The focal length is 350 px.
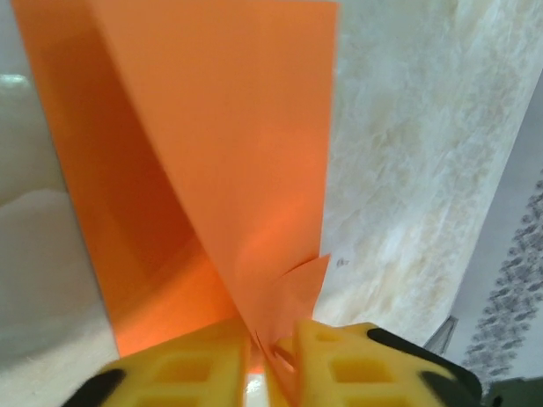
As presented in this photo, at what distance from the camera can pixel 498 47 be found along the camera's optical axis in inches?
11.10

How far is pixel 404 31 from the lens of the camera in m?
0.16

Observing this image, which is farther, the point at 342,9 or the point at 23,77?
the point at 342,9

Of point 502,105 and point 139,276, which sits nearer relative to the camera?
point 139,276

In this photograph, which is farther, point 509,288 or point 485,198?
point 509,288

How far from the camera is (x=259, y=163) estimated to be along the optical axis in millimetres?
116

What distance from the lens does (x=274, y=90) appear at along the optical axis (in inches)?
4.34

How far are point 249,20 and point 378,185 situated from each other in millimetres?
127

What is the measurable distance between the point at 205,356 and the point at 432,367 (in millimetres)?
45

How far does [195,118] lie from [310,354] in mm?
64

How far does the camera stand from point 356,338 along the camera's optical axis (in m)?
0.08

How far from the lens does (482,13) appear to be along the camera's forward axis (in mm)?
229

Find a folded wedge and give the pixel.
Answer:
[230,153]

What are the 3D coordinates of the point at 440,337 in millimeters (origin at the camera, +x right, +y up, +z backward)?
(289, -229, -587)

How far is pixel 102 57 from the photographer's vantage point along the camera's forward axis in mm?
71

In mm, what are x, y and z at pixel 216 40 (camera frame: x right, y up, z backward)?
(-14, 42, -89)

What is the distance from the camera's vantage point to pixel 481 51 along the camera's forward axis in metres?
0.25

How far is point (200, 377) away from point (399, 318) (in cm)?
30.5
